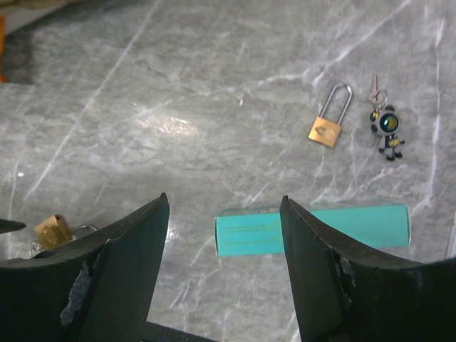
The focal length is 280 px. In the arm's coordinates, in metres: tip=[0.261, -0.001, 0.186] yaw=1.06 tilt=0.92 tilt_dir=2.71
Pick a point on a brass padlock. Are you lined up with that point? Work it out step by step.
Brass padlock: at (325, 131)
Going straight down, the gripper lands at: (244, 192)
Error right in the picture ≈ 0.090 m
Error up in the picture ≈ 0.069 m
Picture right, in the arm's axes = (cos(yaw), sin(yaw)) = (cos(1.06), sin(1.06)) = (0.489, 0.872)
Picture up, in the arm's axes = (-sin(yaw), cos(yaw)) = (-0.872, 0.489)
Move = error right × picture right + error up × picture up = 0.090 × (0.489, 0.872) + 0.069 × (-0.872, 0.489) = (-0.016, 0.112) m
Target = tip + move = (0.261, -0.001) + (-0.016, 0.112) = (0.245, 0.111) m
Distance to move = √((-0.016)² + 0.112²) = 0.113 m
Lined up (within 0.02 m)? 0.113 ≥ 0.02, so no
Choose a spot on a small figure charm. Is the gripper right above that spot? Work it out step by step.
Small figure charm: at (385, 120)
Going straight down, the gripper lands at: (244, 192)
Error right in the picture ≈ 0.150 m
Error up in the picture ≈ 0.077 m
Picture right, in the arm's axes = (cos(yaw), sin(yaw)) = (cos(1.06), sin(1.06)) = (0.489, 0.872)
Picture up, in the arm's axes = (-sin(yaw), cos(yaw)) = (-0.872, 0.489)
Move = error right × picture right + error up × picture up = 0.150 × (0.489, 0.872) + 0.077 × (-0.872, 0.489) = (0.006, 0.168) m
Target = tip + move = (0.261, -0.001) + (0.006, 0.168) = (0.267, 0.167) m
Distance to move = √(0.006² + 0.168²) = 0.168 m
Lined up (within 0.02 m)? 0.168 ≥ 0.02, so no
